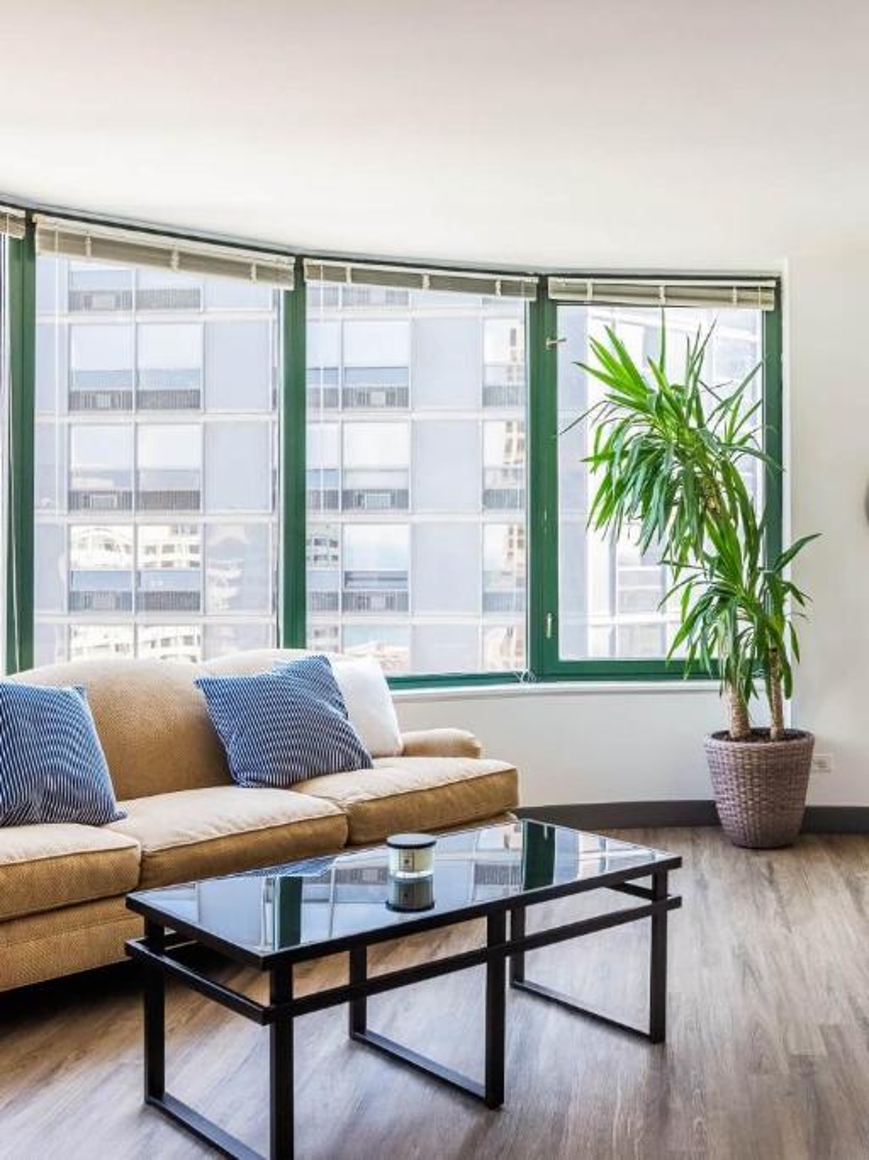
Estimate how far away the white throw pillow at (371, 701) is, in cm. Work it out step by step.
Edges: (354, 657), (387, 757)
Physical span ≈ 38.3 cm
Span in the image = √((387 - 354)² + (757 - 657)²) = 105 px
Focal length ≈ 1270 px
Depth = focal length × physical span / span in the image = 1270 × 38.3 / 105 = 463.2 cm
